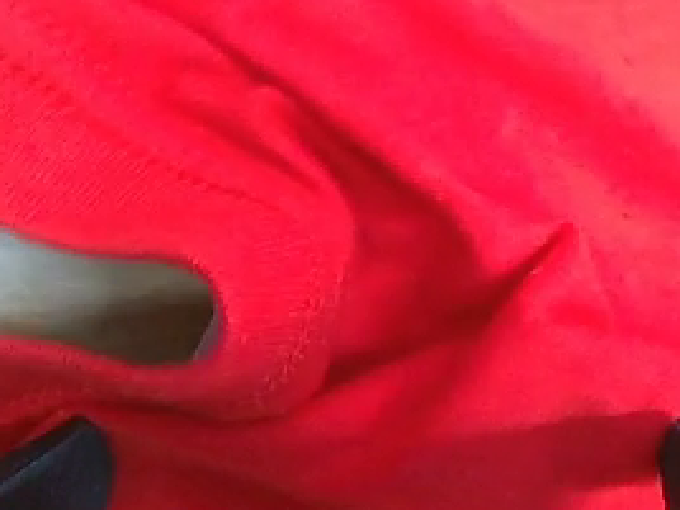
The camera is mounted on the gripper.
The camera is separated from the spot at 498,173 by 15.9 centimetres.
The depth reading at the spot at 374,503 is 15.7 centimetres.
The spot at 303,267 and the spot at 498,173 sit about 3.6 centimetres from each other.
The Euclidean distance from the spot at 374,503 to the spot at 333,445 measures 1.3 centimetres.
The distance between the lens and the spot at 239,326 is 14.3 centimetres.
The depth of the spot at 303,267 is 14.8 centimetres.
